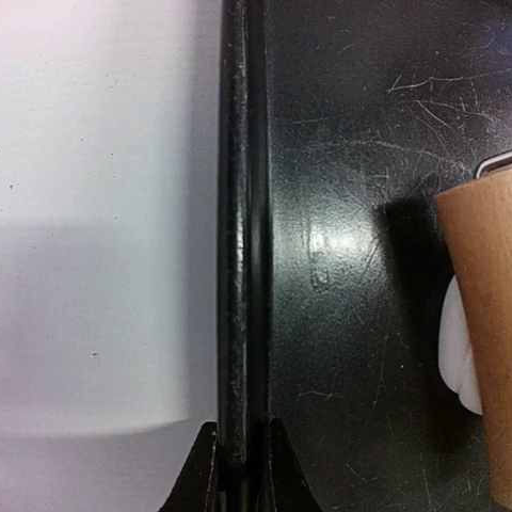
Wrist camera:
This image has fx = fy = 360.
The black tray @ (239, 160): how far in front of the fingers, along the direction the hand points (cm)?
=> Approximately 2.2 centimeters.
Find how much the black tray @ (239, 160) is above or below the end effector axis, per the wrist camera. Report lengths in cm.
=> 7.1 centimeters up.
